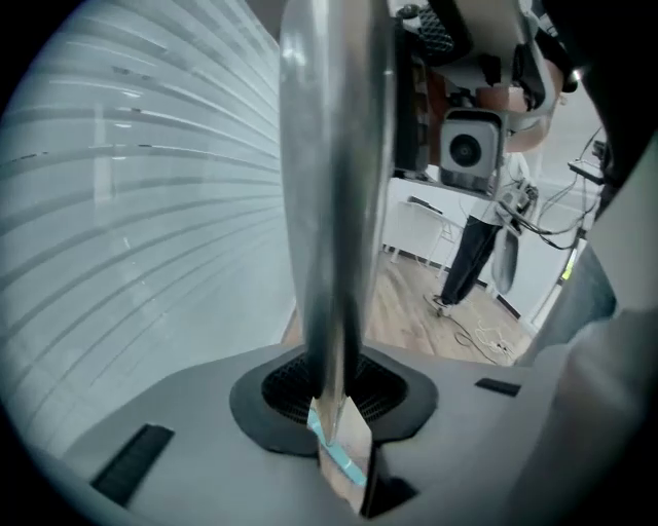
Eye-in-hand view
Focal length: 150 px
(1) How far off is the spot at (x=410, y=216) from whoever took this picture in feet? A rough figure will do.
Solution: Around 6 ft
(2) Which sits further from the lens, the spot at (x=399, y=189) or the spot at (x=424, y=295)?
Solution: The spot at (x=399, y=189)
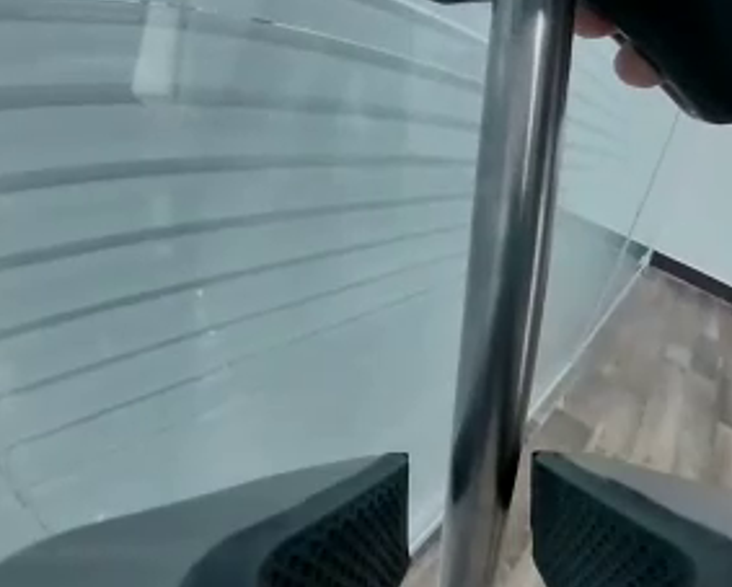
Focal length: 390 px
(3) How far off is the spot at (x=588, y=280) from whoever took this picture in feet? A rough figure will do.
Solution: Around 2 ft
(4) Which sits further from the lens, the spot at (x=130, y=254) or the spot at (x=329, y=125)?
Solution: The spot at (x=329, y=125)
